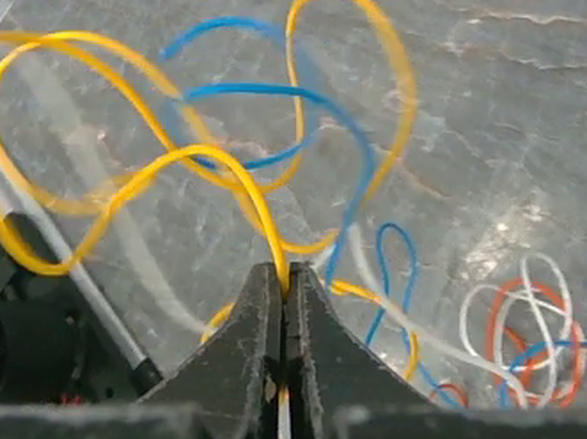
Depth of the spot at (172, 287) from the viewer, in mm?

406

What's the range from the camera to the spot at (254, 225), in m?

0.385

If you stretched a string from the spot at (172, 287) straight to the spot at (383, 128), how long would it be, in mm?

154

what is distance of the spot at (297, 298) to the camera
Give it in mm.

132

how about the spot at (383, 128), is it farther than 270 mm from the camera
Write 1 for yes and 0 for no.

1

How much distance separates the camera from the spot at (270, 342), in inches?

4.4

